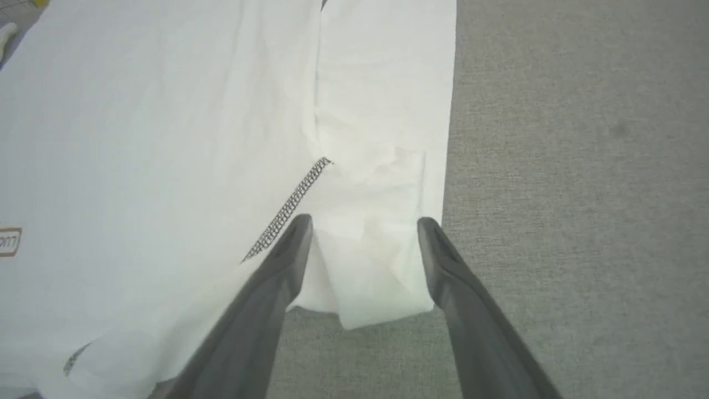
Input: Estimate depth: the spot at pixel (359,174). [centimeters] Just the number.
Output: 15.9
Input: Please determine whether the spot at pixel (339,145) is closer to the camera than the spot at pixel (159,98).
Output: yes
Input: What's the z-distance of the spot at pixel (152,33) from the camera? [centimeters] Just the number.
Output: 24.9
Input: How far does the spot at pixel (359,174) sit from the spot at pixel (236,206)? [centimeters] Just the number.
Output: 8.0
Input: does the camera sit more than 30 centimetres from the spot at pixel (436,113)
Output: no
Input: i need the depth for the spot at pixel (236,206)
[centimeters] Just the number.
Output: 16.9
